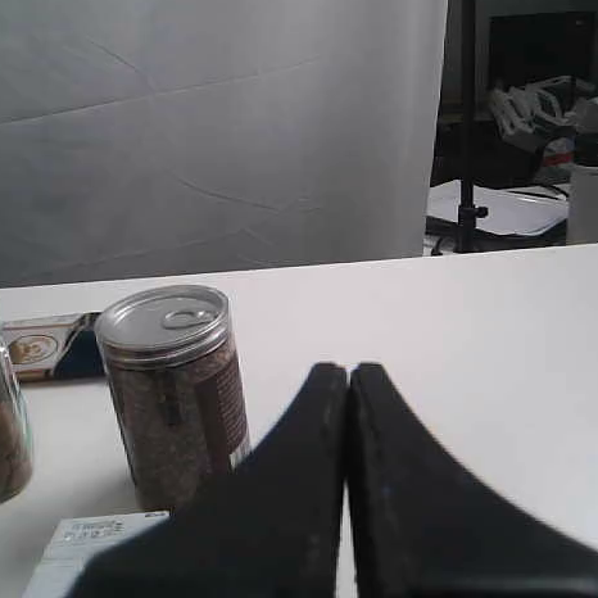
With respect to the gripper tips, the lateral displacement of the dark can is 8.9 centimetres to the left.
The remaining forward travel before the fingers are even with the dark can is 20.3 centimetres.
